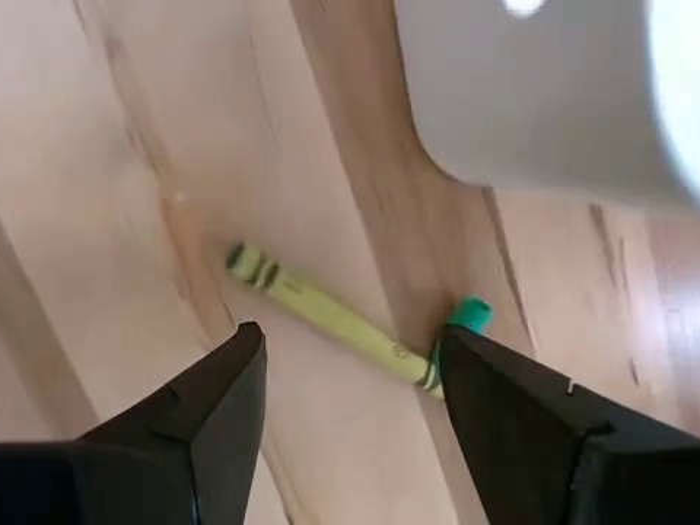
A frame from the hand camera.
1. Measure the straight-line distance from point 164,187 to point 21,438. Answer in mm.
79 millimetres
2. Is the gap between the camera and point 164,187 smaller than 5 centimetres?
no
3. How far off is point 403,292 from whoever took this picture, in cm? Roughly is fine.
15 centimetres
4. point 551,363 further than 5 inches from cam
yes
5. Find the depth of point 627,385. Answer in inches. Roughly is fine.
7 inches
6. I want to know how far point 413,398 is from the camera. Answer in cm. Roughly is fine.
16 centimetres
